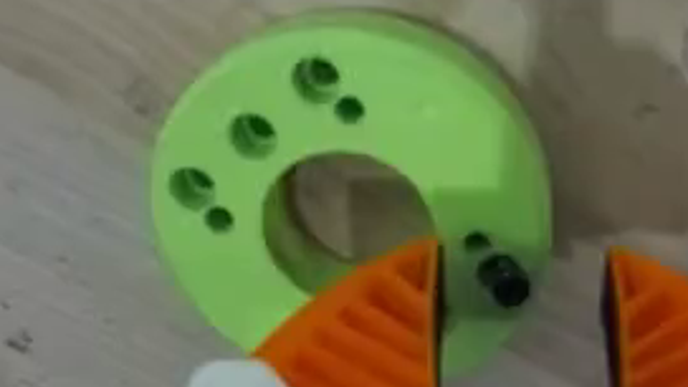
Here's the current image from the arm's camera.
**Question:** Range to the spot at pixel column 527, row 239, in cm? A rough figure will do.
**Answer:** 19 cm

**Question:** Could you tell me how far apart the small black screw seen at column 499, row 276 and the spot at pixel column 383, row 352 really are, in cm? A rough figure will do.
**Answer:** 4 cm

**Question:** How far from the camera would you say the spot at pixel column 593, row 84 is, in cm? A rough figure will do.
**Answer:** 20 cm

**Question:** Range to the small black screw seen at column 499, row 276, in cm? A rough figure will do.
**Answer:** 20 cm

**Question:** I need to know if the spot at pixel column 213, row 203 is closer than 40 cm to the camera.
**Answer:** yes

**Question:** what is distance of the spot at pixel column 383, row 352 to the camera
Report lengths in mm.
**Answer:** 169 mm

